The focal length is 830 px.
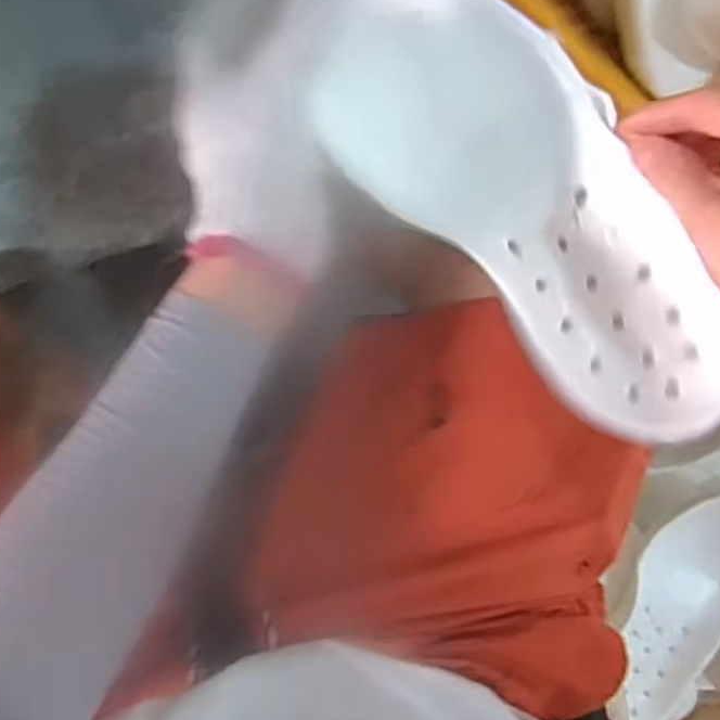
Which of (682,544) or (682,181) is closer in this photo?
(682,181)

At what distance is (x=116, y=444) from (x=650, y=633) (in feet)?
2.157

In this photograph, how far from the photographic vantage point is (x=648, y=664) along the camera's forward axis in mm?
848

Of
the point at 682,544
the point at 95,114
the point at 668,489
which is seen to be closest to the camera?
the point at 95,114

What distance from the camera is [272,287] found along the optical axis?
382 millimetres

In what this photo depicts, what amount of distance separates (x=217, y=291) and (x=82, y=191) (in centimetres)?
35.9

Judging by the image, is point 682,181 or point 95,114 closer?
point 682,181

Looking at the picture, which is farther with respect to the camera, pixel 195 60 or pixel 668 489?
pixel 668 489

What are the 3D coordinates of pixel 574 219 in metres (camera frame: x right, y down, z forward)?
(0.108, -0.071, 0.432)

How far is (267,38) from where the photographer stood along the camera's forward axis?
40.7 centimetres

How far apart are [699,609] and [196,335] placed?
66.2 cm

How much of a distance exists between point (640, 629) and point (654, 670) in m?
0.051

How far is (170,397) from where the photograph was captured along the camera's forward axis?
0.374 m

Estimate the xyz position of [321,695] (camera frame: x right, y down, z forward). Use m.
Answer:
(-0.019, 0.166, 0.408)

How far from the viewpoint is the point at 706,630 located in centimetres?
84.1

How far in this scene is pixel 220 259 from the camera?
0.376 metres

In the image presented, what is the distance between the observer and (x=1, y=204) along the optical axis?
2.139 feet

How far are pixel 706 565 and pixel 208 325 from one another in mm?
624

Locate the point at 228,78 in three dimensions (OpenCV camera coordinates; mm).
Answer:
(-63, -135, 399)

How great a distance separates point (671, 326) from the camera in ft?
1.419

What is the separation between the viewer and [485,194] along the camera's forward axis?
16.93 inches

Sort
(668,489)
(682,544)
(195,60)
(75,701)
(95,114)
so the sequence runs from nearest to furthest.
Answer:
1. (75,701)
2. (195,60)
3. (95,114)
4. (682,544)
5. (668,489)

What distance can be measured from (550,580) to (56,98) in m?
0.538
